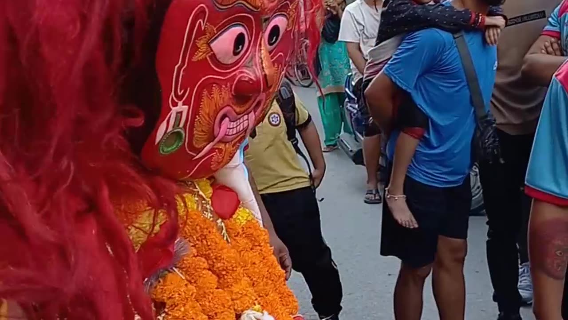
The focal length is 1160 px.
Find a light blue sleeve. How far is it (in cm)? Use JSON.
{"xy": [415, 58], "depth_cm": 420.4}
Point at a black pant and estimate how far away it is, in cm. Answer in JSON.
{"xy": [506, 216], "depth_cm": 486.9}
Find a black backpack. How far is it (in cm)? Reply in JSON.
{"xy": [291, 120], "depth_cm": 462.7}
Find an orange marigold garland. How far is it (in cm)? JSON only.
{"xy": [223, 267], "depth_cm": 287.0}
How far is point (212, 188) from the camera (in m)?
2.957
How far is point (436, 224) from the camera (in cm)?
438.1
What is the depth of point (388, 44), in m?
4.339
